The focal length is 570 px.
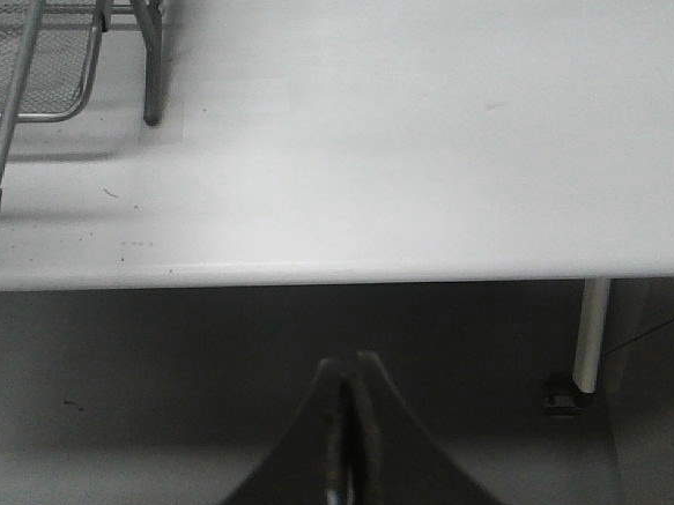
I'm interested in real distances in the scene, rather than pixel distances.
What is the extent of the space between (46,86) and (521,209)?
0.345 metres

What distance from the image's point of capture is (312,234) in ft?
1.222

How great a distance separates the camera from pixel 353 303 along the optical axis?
1054 millimetres

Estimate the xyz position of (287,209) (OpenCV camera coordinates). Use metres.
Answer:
(-0.033, -0.029, 0.380)

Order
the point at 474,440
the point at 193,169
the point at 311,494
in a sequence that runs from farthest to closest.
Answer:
the point at 474,440, the point at 193,169, the point at 311,494

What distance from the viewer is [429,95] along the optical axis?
412mm

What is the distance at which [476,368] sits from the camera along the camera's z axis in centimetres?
102.3

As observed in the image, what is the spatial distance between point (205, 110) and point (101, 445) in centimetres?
80.8

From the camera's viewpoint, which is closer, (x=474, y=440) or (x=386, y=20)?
(x=386, y=20)

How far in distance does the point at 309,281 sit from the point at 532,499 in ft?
2.534

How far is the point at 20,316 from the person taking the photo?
1081mm

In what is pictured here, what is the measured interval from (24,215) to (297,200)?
0.180 meters

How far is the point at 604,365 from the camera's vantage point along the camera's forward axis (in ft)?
3.100

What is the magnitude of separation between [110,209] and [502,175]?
0.264 meters

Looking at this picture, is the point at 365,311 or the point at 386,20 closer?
the point at 386,20

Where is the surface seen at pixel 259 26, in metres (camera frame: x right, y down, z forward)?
(-0.060, -0.174, 0.439)

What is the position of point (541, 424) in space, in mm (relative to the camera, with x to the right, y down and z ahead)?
(352, 296, 985)

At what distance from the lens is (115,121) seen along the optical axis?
1.338ft

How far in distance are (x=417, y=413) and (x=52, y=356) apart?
67.3 cm

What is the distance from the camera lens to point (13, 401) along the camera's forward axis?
1043 mm

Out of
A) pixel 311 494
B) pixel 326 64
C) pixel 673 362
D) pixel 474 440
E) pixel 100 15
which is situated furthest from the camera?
pixel 474 440

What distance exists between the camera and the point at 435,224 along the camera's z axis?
1.225ft

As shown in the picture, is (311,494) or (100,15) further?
(100,15)
